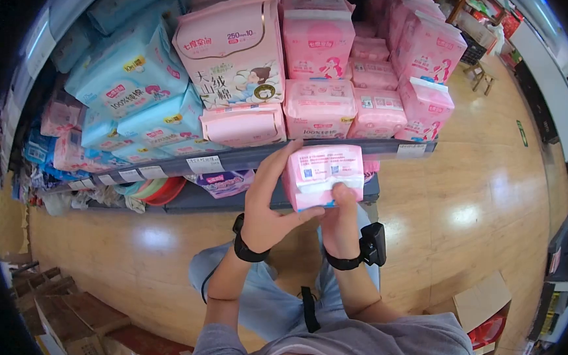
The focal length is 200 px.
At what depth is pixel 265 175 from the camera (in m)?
0.215

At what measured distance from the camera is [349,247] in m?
0.244

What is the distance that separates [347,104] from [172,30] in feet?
0.767

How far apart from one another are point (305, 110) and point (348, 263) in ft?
0.731

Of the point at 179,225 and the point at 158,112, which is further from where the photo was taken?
the point at 179,225

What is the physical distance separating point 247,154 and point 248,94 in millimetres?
139

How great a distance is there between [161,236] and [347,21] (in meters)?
1.115

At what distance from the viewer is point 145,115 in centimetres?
18.7

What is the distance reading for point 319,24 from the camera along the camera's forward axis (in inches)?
7.14

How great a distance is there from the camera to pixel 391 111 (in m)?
0.257

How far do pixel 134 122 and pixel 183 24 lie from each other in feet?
0.425

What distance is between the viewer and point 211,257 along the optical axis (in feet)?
1.392

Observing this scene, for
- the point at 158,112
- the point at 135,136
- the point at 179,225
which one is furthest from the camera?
the point at 179,225

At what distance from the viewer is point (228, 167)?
36.7 cm

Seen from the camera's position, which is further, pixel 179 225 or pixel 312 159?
pixel 179 225

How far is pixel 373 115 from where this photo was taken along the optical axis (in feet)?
0.841

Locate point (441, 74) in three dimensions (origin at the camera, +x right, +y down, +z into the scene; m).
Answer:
(0.236, -0.161, 0.204)

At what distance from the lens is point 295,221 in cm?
22.2

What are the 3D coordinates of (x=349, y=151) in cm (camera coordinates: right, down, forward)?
(7.2, -2.9, 21.3)

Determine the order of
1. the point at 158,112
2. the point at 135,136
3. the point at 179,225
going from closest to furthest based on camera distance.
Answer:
the point at 158,112 < the point at 135,136 < the point at 179,225

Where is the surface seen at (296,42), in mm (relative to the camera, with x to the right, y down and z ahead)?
(12, -159, 196)

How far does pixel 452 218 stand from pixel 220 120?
111.8 cm
